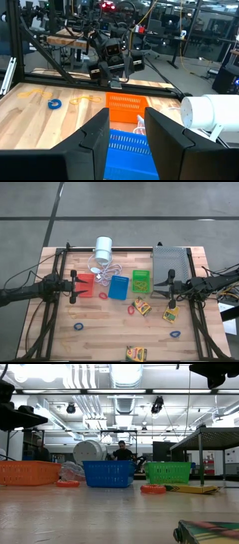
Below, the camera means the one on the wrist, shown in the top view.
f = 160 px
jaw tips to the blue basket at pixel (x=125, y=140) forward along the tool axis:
10.1 inches
